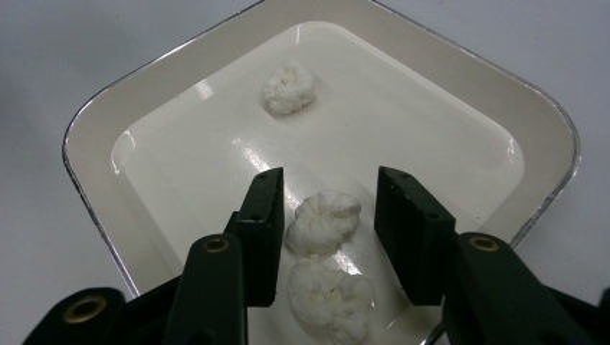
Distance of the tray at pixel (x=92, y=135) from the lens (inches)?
Roughly 5.1 inches.
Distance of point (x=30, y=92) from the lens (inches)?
Roughly 6.5 inches.
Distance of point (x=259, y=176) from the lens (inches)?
Roughly 3.6 inches.
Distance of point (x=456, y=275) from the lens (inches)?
Roughly 2.4 inches.
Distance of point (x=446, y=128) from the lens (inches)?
Roughly 5.1 inches.
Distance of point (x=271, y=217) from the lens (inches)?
Roughly 2.9 inches.
